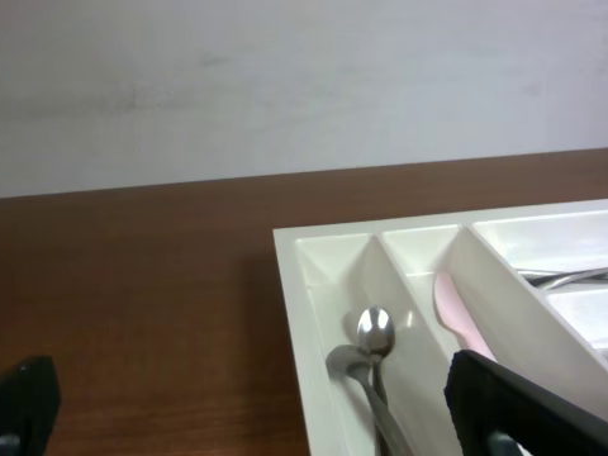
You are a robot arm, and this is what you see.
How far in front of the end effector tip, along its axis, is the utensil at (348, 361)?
0.158 m
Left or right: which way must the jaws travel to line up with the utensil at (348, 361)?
right
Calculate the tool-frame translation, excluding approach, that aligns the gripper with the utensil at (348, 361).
0.068 m right, then 0.148 m down
